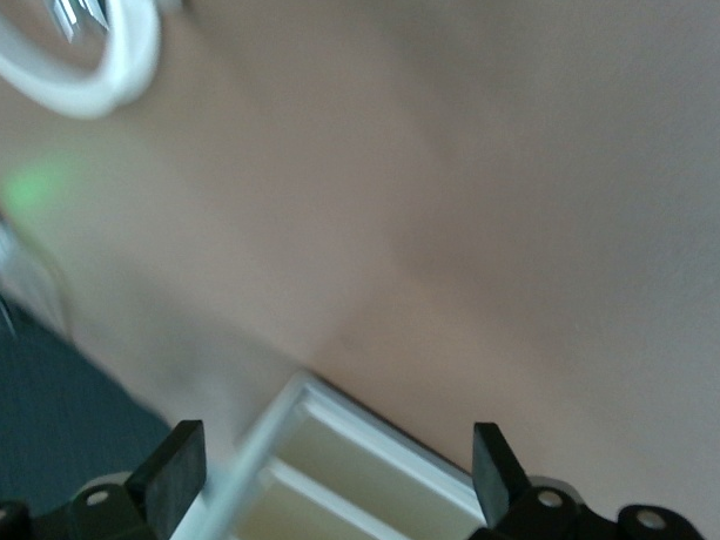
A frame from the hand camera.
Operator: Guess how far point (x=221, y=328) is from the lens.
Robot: About 18.0 inches from the camera.
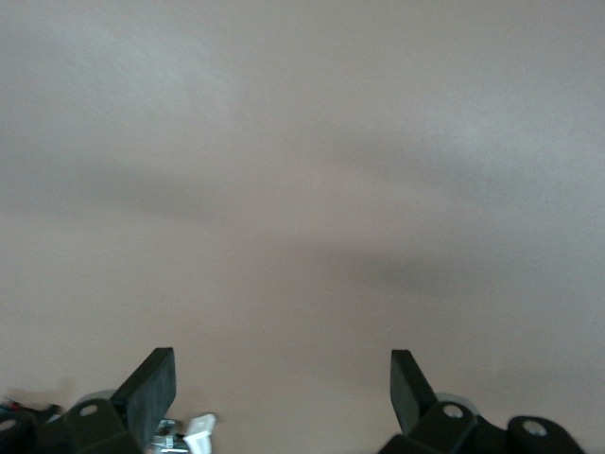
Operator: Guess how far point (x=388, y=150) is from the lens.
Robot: About 12.5 inches from the camera.
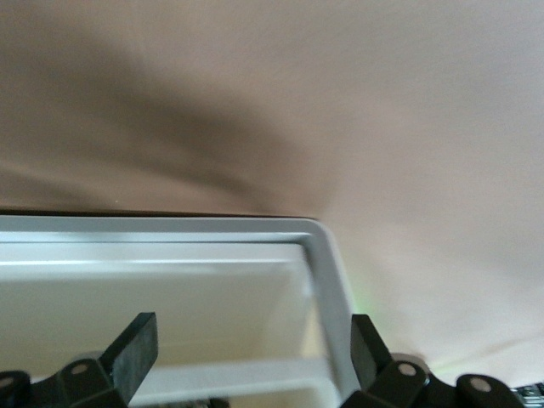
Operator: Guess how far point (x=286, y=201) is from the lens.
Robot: About 7.6 inches from the camera.
